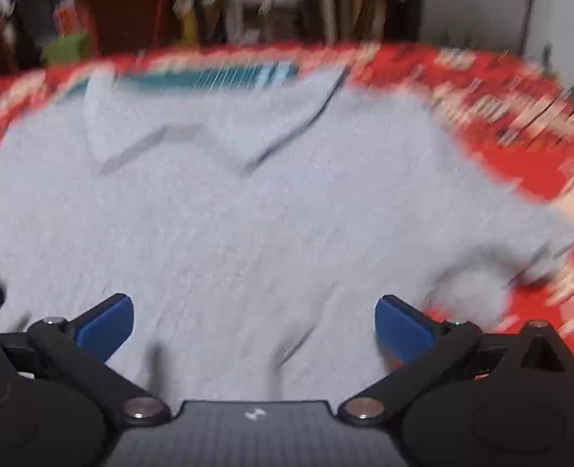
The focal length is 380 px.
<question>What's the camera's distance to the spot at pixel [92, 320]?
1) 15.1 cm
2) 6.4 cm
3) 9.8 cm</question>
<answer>3)</answer>
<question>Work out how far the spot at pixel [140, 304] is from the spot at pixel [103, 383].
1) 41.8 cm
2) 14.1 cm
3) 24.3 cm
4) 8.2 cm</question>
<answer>2)</answer>
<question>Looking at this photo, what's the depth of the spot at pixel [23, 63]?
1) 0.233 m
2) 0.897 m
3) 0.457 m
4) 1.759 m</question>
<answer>4)</answer>
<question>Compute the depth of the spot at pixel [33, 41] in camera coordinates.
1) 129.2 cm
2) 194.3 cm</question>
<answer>2)</answer>
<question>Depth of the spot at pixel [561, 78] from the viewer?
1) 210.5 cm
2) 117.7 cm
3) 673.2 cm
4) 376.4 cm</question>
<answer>2)</answer>
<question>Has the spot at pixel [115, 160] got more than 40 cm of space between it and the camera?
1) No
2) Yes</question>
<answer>1)</answer>
